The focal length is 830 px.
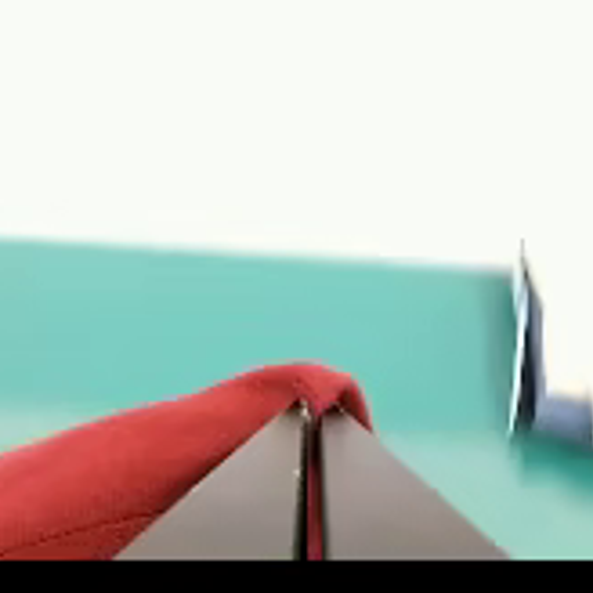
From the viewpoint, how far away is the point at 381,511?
119 mm

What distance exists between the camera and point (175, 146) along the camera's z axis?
3.126 feet

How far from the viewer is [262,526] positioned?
0.114 meters

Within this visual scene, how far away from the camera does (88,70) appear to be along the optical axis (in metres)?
0.891

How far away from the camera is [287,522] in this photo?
0.116 meters

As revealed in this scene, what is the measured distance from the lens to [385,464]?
13.6 cm

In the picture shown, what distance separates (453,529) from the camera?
0.115 meters

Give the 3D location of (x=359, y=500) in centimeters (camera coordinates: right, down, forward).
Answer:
(1.0, 3.1, 12.6)

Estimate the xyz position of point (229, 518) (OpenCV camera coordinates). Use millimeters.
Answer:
(-9, 31, 116)

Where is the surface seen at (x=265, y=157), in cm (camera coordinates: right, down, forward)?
(-3.7, -16.6, 98.7)

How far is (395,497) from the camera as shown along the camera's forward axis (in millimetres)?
124

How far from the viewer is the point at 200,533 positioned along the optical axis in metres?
0.111
